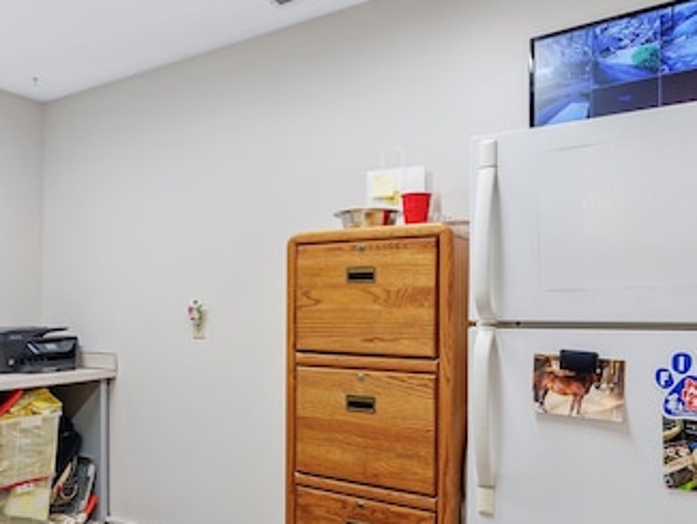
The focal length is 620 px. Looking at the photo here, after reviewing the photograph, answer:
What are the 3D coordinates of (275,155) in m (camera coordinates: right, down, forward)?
(-0.35, -0.49, 2.90)

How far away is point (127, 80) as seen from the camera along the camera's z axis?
3.43m

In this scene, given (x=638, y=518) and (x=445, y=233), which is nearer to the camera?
(x=638, y=518)

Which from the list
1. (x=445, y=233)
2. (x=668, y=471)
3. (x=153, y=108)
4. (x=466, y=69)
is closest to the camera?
(x=668, y=471)

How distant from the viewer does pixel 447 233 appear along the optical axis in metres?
1.89

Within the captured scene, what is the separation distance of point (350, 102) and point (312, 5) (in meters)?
0.44

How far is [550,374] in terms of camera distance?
5.42 feet

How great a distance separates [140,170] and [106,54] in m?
0.60

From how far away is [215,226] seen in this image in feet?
9.96

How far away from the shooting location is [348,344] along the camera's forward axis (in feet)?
6.58

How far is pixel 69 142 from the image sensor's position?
364 centimetres

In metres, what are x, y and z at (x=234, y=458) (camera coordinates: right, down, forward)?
(-0.56, 0.95, 2.89)

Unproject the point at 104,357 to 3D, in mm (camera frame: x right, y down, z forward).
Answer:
(-1409, 548, 3380)

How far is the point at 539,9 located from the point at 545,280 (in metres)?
1.18

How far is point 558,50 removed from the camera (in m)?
2.31

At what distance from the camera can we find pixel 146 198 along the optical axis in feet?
10.8

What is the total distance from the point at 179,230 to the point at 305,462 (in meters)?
1.58

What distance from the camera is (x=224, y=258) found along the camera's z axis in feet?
9.82

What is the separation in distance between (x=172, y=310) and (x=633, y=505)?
2.30 m

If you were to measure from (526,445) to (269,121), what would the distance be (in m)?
1.90

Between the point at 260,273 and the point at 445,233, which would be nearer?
the point at 445,233

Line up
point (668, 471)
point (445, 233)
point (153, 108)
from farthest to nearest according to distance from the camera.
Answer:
point (153, 108) > point (445, 233) > point (668, 471)

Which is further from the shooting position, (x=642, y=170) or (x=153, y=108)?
(x=153, y=108)
